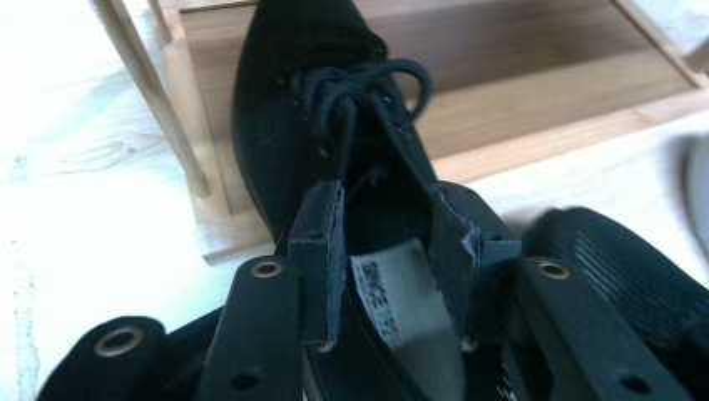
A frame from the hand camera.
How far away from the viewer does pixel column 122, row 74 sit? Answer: 264 millimeters.
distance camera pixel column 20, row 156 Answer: 226 millimeters.
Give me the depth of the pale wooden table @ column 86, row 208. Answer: 216 millimeters.
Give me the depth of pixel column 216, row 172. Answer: 228 millimeters.
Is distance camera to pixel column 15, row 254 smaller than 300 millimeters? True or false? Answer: True.
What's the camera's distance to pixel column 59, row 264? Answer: 200 millimeters.
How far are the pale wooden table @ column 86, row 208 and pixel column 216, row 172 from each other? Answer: 78 millimeters.
